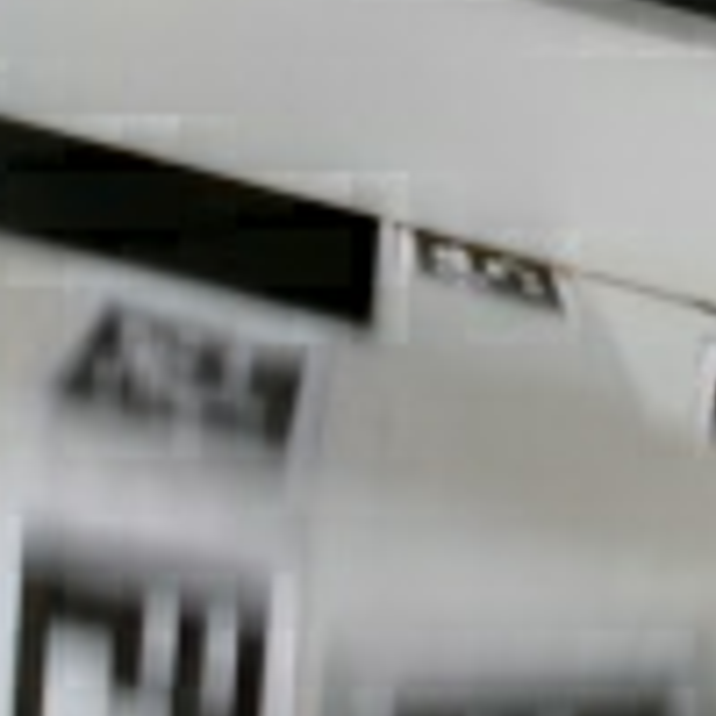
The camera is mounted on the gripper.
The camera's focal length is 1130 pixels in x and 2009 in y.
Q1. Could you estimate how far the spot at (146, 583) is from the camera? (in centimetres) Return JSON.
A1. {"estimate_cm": 9.4}

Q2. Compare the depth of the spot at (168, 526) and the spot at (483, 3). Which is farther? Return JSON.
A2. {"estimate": "spot at (483, 3)"}

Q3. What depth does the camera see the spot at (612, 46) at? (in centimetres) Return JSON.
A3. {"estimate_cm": 15.7}

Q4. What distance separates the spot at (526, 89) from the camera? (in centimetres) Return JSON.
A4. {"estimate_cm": 15.8}

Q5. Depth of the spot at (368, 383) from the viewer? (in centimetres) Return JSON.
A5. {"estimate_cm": 11.0}

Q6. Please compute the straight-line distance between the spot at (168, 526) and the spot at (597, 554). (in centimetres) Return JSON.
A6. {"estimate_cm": 3.6}

